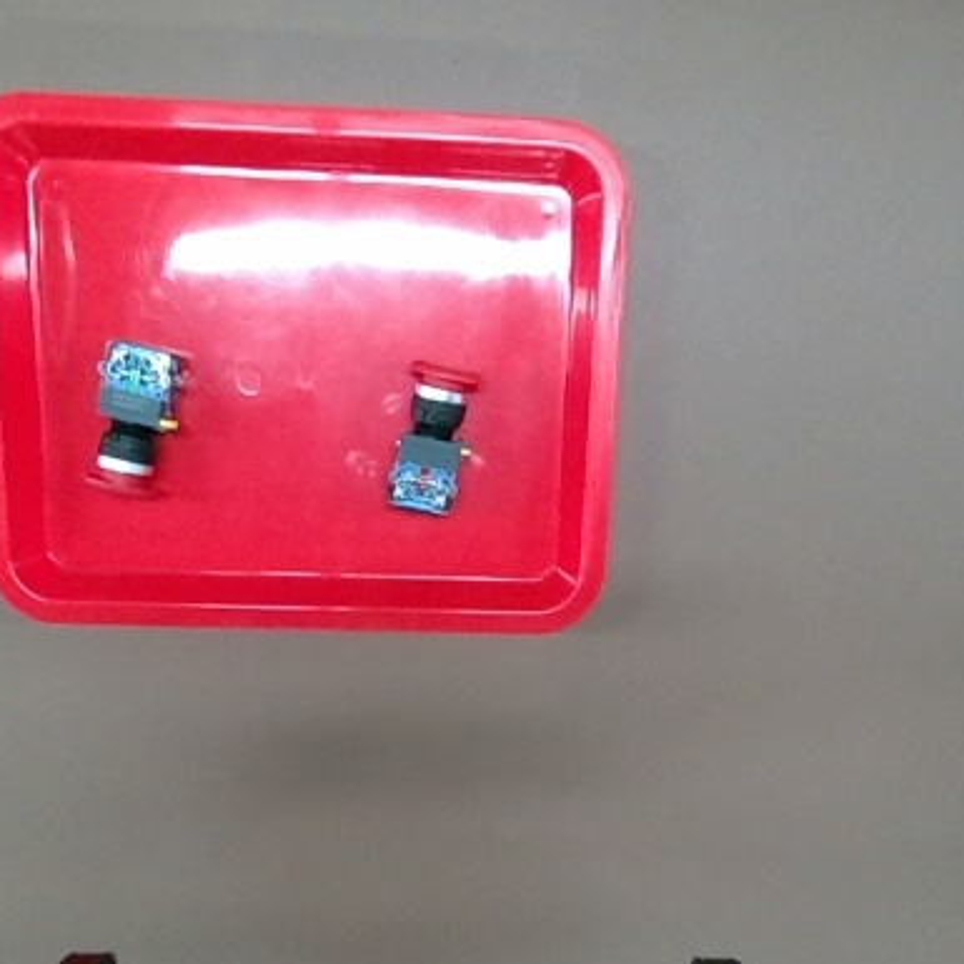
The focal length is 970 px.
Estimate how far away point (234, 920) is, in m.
0.599
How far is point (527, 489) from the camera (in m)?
0.548
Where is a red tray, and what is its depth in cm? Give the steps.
Pixel: (296, 249)
Opposite edges: (272, 623), (296, 108)
Size in the image = √((296 − 272)² + (623 − 108)²) = 516 px
Actual size ≈ 26.0 cm
Depth = focal length × actual size ÷ size in the image = 970 × 26.0 ÷ 516 = 48.9 cm
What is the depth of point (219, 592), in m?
0.539
